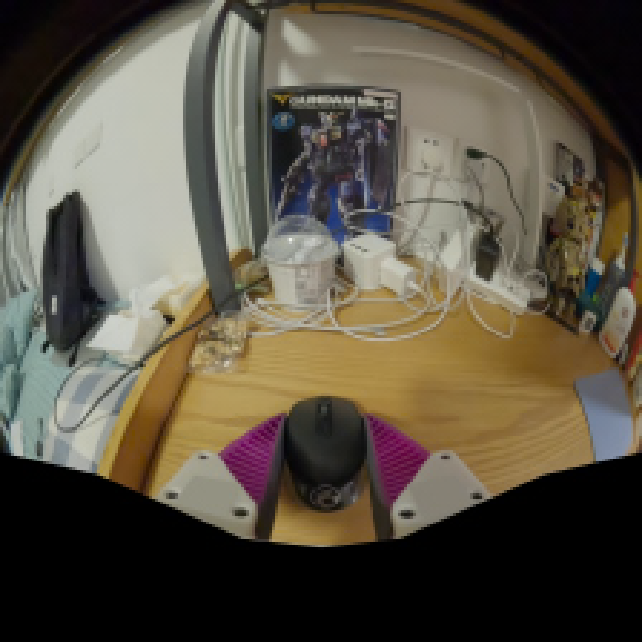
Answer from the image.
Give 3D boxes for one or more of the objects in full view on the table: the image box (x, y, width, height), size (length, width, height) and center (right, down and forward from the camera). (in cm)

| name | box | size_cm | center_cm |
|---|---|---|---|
| clear plastic bag | [189, 310, 60, 63] | [7.7, 6.2, 2.5] | [-11.4, 2.5, 27.1] |

